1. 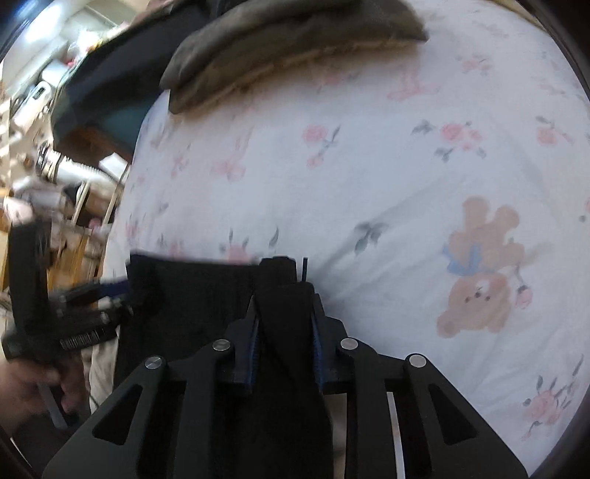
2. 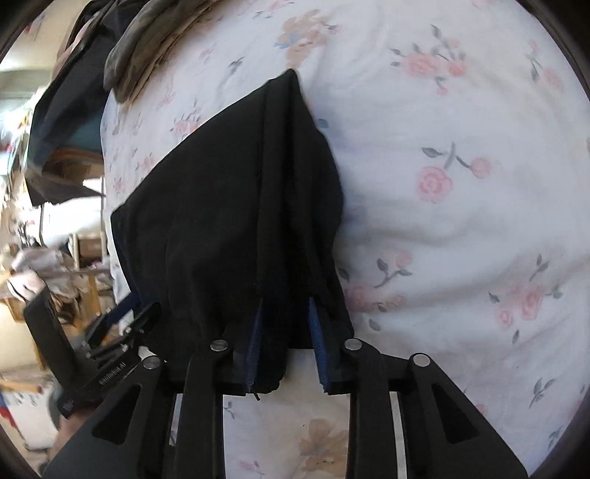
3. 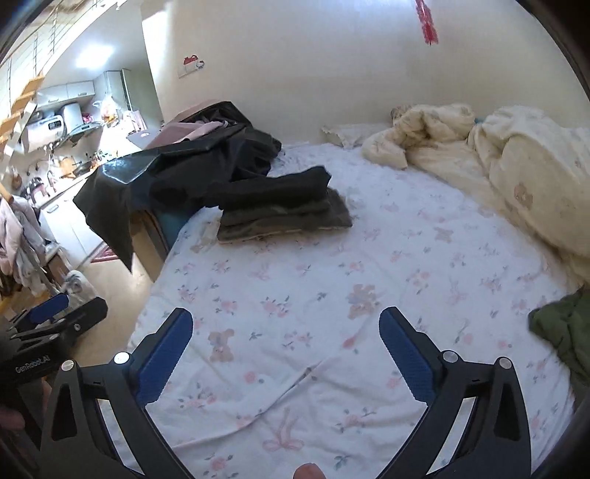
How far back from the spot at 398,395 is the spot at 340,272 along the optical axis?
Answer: Approximately 0.216 m
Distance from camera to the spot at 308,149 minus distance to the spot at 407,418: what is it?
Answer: Approximately 1.228 m
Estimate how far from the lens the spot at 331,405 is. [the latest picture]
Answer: Approximately 0.227 m
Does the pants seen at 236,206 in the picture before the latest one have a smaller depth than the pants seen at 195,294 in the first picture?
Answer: Yes
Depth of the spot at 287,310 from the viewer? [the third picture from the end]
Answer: Approximately 0.099 m
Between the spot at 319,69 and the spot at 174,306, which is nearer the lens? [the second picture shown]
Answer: The spot at 319,69
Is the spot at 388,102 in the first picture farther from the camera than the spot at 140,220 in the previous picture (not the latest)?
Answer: No
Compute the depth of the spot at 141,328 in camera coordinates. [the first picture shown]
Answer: Approximately 0.161 m
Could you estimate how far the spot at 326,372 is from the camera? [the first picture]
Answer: Approximately 0.066 m
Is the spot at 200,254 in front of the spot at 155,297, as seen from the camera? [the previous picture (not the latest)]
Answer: Yes
